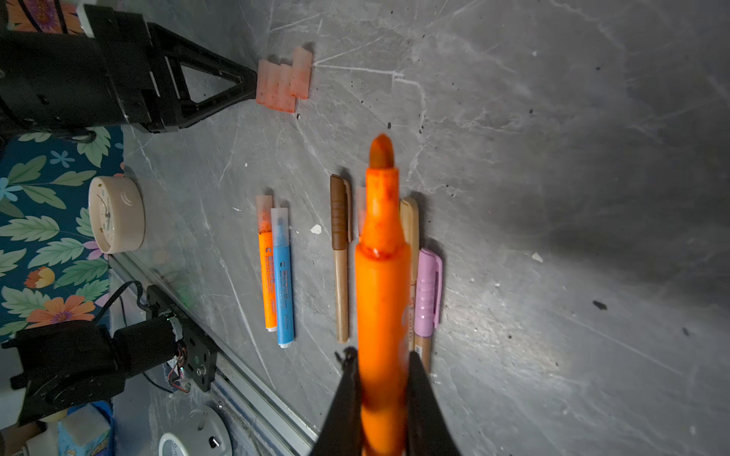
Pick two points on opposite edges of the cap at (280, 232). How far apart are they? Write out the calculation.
Physical span ≈ 3.5 cm
Endpoints: (279, 208), (282, 246)
Span in the image = √((282 − 279)² + (246 − 208)²) = 38 px
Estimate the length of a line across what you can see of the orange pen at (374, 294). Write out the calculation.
Physical span ≈ 1.3 cm
Endpoints: (356, 294), (408, 295)
Span in the image = √((408 − 356)² + (295 − 294)²) = 52 px
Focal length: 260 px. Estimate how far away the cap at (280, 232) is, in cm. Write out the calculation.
Depth = focal length × physical span ÷ span in the image = 260 × 3.5 ÷ 38 = 23.9 cm
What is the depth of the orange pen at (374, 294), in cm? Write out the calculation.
Depth = focal length × physical span ÷ span in the image = 260 × 1.3 ÷ 52 = 6.5 cm
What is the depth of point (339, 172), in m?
0.219
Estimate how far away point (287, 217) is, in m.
0.253
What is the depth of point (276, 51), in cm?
24.3
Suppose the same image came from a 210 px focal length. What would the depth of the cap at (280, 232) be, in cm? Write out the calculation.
Depth = focal length × physical span ÷ span in the image = 210 × 3.5 ÷ 38 = 19.3 cm
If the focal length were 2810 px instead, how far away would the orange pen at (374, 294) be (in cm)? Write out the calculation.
Depth = focal length × physical span ÷ span in the image = 2810 × 1.3 ÷ 52 = 70.2 cm
